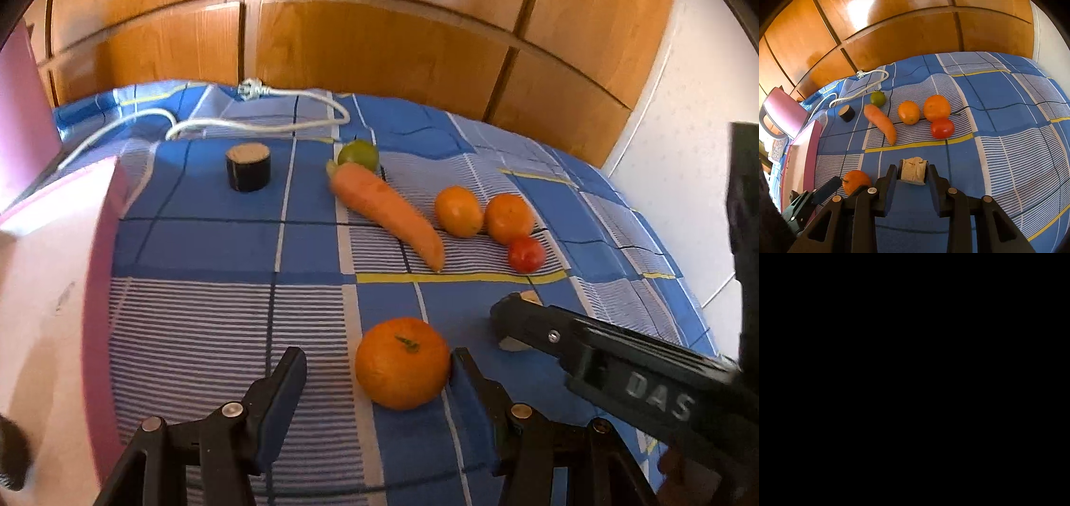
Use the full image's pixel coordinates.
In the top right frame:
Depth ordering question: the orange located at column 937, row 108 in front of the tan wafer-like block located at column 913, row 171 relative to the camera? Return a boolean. False
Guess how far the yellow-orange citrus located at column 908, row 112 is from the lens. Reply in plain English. In camera coordinates, the yellow-orange citrus located at column 908, row 112 has a depth of 6.6 inches.
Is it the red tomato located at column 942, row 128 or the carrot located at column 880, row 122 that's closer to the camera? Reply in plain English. Between the carrot located at column 880, row 122 and the red tomato located at column 942, row 128, the nearer to the camera turns out to be the red tomato.
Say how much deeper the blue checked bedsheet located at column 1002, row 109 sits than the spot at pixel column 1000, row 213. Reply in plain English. Along the optical axis, the blue checked bedsheet located at column 1002, row 109 is offset behind the spot at pixel column 1000, row 213 by 4.0 inches.
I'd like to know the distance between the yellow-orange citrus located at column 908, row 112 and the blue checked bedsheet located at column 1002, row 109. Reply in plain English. The actual distance between the yellow-orange citrus located at column 908, row 112 and the blue checked bedsheet located at column 1002, row 109 is close to 5.9 inches.
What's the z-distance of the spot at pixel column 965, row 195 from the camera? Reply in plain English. Judging by eye, the spot at pixel column 965, row 195 is 2.7 inches from the camera.
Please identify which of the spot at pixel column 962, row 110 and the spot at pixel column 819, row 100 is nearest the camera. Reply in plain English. Of the spot at pixel column 962, row 110 and the spot at pixel column 819, row 100, nearest the camera position is the spot at pixel column 962, row 110.
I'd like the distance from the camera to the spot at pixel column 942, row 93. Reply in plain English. Looking through the camera, the spot at pixel column 942, row 93 is about 7.8 inches away.
